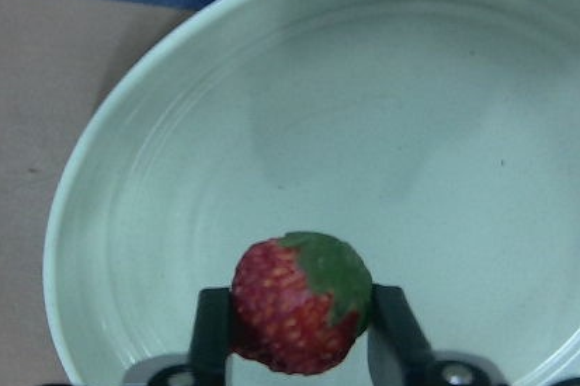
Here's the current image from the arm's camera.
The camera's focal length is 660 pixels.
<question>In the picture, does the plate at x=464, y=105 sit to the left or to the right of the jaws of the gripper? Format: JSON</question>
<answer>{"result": "right"}</answer>
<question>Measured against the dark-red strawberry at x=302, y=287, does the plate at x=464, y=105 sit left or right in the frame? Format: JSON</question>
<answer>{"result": "right"}</answer>
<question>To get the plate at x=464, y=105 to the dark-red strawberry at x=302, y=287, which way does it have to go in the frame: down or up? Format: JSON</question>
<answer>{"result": "down"}</answer>
